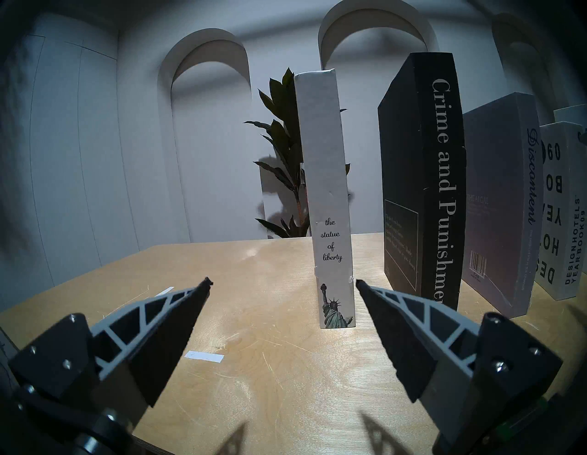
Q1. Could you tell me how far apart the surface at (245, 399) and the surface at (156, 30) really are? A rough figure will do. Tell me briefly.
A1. approx 243 centimetres

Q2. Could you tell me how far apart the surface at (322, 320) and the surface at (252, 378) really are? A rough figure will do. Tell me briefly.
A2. approx 10 centimetres

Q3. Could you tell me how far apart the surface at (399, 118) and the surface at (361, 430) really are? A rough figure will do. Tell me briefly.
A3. approx 28 centimetres

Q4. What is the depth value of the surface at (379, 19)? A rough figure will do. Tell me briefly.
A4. 136 centimetres or so.

